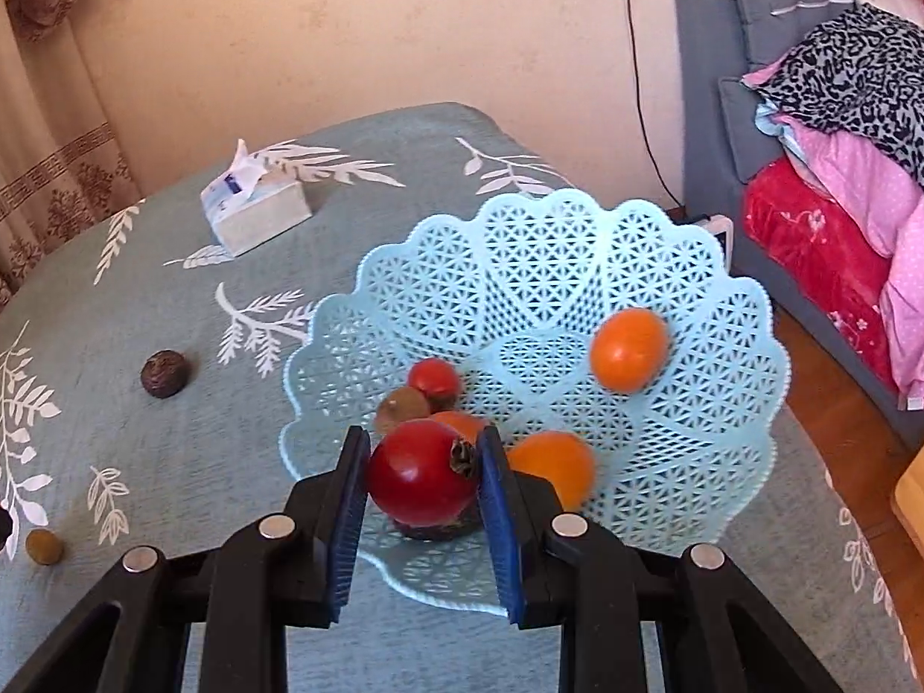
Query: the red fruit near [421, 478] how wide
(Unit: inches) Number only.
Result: 1.1
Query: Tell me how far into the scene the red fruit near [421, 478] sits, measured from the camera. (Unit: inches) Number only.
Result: 4.2
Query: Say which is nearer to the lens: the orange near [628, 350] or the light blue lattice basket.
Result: orange
